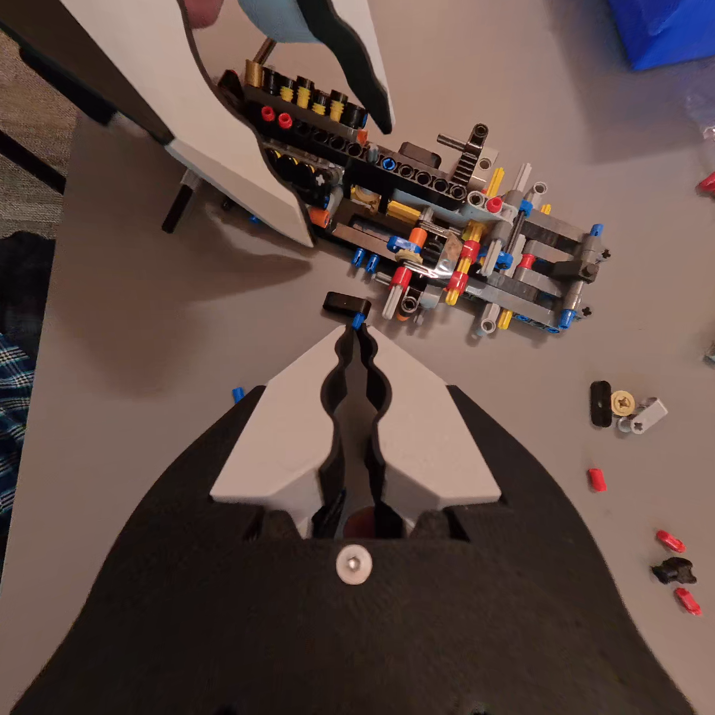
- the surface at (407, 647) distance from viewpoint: 1.6in
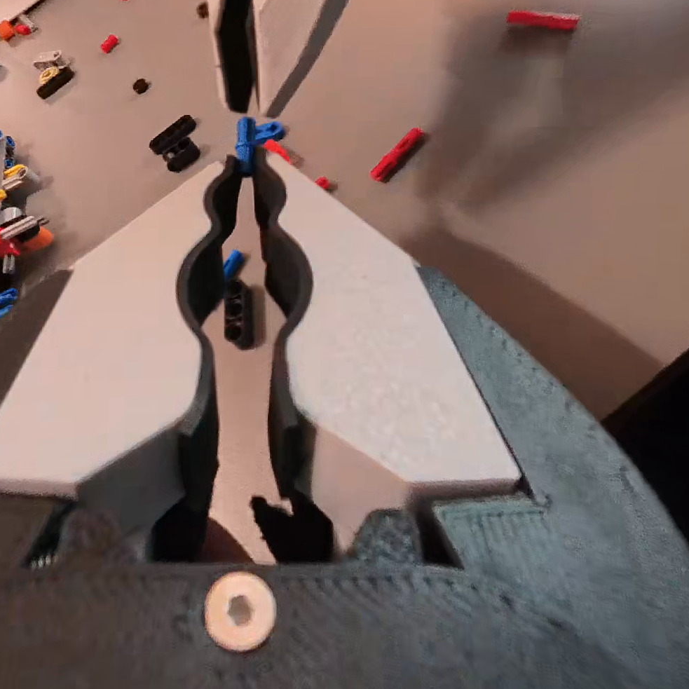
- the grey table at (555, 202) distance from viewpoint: 7.1in
